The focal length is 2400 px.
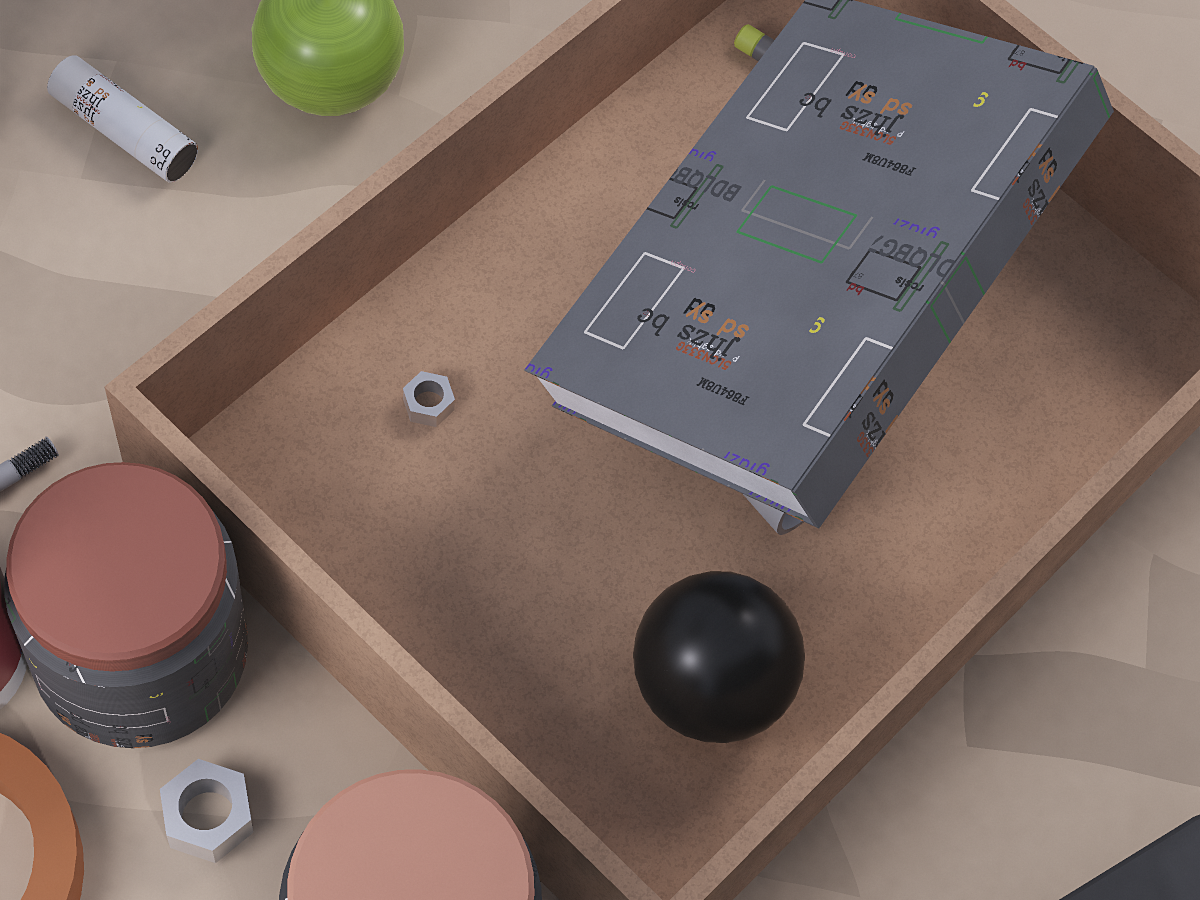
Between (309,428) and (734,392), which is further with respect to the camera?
(309,428)

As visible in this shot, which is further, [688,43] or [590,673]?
[688,43]

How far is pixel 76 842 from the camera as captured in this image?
2.940ft

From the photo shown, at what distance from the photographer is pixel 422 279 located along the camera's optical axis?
103.4 cm

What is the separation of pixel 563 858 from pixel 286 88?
36.5 cm

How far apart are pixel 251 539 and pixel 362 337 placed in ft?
0.465

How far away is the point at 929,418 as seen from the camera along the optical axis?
102.3cm

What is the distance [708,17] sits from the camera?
1106 mm

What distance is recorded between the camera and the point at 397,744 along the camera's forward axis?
0.945 meters

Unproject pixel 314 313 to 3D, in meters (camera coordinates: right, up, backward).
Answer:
(-0.119, 0.057, -1.002)

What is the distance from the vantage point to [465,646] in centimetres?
96.2

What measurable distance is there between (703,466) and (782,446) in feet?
0.159

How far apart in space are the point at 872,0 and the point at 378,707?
40.2 centimetres

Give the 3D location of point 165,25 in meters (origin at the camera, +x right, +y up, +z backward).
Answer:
(-0.197, 0.192, -1.086)

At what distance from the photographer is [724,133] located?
96.9 cm

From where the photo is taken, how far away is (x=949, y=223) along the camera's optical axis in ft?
2.932

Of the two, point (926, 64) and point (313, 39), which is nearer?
point (926, 64)
